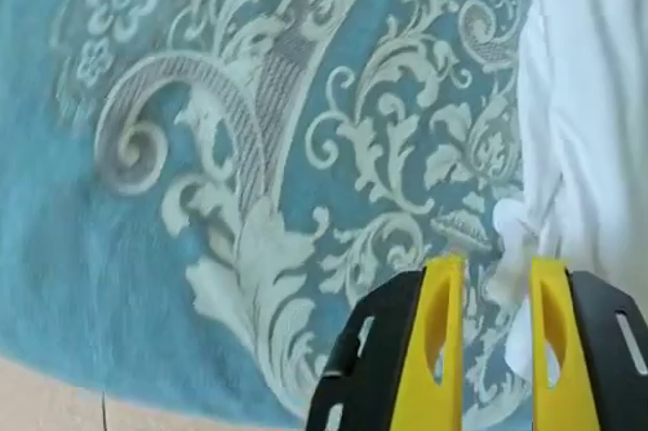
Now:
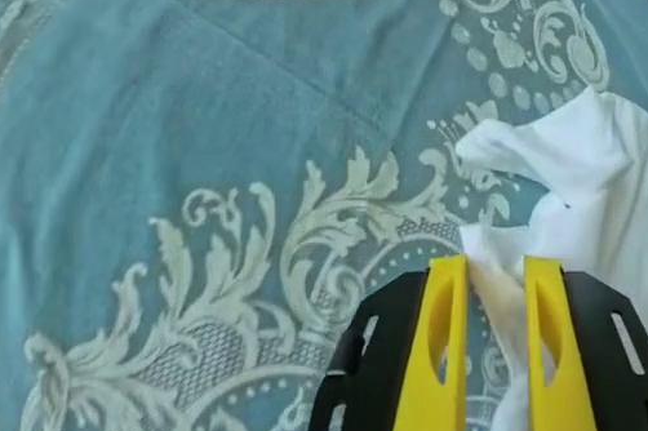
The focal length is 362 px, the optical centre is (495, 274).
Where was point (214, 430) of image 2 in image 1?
out of view
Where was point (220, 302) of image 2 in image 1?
out of view
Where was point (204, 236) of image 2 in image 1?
out of view
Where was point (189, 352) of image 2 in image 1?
out of view
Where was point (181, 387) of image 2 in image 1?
out of view
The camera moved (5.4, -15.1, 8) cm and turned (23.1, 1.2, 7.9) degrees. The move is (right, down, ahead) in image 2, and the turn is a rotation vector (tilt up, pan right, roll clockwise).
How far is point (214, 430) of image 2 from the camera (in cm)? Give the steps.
In image 1: out of view, so can't triangulate
Depth by eye: about 11.4 cm
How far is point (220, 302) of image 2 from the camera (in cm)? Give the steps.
In image 1: out of view, so can't triangulate
Depth by eye: about 12.5 cm
